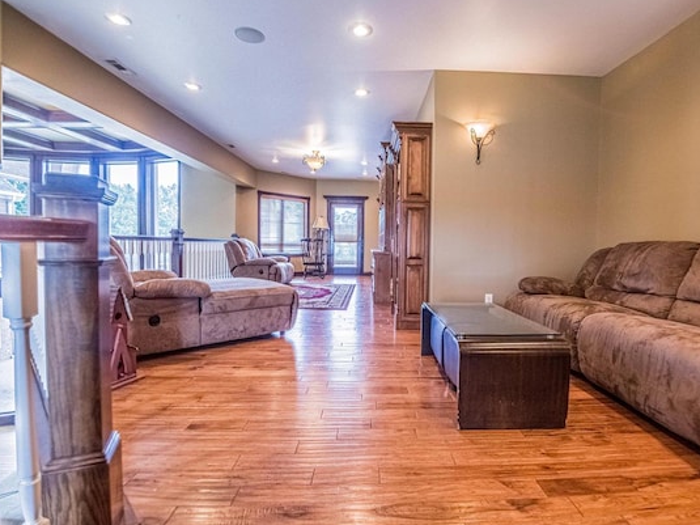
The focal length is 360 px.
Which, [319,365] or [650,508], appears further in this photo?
[319,365]

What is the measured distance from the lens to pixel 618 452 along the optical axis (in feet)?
5.23

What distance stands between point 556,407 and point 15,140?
9.10 meters

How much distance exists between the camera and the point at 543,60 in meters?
3.37

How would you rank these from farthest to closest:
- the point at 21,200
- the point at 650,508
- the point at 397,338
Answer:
the point at 21,200
the point at 397,338
the point at 650,508

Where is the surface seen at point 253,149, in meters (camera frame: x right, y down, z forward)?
(-1.86, -2.20, 7.27)

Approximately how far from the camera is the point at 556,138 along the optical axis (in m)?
3.72

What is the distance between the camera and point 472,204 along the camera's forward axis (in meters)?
3.77

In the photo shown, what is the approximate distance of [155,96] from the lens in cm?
467

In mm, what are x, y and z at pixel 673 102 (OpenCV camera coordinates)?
(2703, -1333, 2840)

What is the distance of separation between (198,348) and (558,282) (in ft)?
11.0

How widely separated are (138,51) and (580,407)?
4602mm

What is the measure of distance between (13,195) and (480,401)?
584 centimetres

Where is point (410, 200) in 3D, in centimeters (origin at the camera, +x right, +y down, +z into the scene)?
(67, -67, 392)

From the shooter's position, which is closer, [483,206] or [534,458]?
[534,458]

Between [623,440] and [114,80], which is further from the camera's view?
[114,80]

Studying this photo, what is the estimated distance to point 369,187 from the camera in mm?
10511

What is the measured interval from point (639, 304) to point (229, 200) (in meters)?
7.63

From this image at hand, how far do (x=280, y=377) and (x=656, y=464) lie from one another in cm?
212

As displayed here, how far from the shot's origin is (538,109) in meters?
3.70

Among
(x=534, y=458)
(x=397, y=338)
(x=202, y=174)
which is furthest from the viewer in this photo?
(x=202, y=174)

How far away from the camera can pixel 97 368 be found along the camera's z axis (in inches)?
40.6

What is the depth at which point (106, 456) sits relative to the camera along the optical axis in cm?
106
